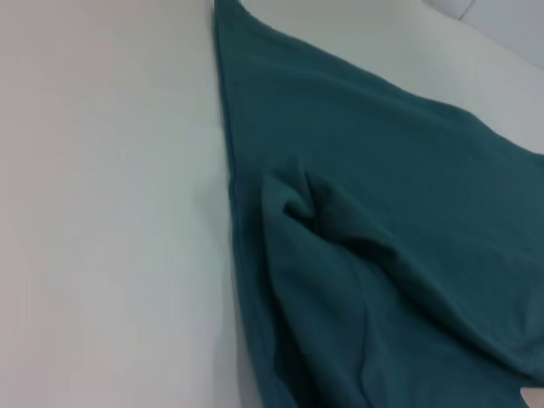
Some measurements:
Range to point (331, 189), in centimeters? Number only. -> 31.2
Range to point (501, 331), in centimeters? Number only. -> 32.2
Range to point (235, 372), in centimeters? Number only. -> 21.1
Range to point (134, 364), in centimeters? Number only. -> 19.2
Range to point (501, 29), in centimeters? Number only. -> 90.0
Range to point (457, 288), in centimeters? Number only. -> 33.0
